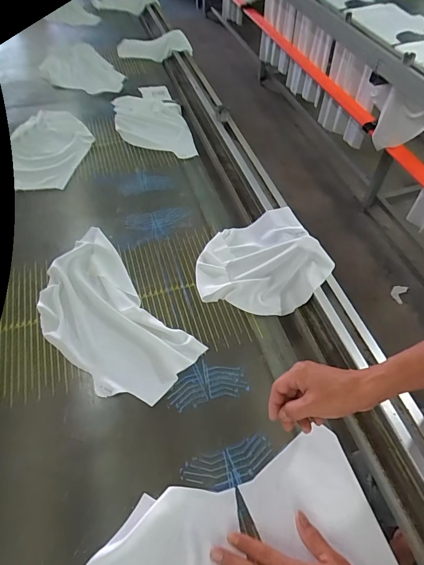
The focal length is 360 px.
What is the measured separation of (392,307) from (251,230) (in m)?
1.08

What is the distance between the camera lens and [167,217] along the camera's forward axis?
2.534ft

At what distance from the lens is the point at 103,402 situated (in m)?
0.54

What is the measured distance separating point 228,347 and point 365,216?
4.987 feet

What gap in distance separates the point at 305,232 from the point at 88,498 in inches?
22.12

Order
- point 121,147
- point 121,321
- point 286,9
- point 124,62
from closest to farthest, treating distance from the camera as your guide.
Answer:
1. point 121,321
2. point 121,147
3. point 124,62
4. point 286,9

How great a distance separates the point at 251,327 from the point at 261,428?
0.17 metres

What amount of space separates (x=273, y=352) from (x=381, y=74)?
117.7 centimetres

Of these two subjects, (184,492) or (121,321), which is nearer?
(184,492)

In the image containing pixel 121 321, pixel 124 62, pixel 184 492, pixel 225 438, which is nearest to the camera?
pixel 184 492

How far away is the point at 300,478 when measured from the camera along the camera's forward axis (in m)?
0.48

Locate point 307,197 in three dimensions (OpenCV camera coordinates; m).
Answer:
(0.507, -0.451, 1.900)

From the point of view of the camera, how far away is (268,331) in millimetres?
611

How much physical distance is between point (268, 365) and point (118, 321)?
261 mm

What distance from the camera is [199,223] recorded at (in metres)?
0.77

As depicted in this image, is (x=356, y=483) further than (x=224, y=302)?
No

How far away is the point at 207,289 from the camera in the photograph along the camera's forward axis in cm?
65.3

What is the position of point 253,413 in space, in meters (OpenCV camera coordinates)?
(0.062, 0.195, 0.534)

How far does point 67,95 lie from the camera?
3.579ft

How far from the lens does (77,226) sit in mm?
766

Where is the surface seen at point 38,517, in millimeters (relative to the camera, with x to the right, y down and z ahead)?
(-217, 295, 450)

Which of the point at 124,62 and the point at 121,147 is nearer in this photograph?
the point at 121,147

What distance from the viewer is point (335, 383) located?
438 millimetres
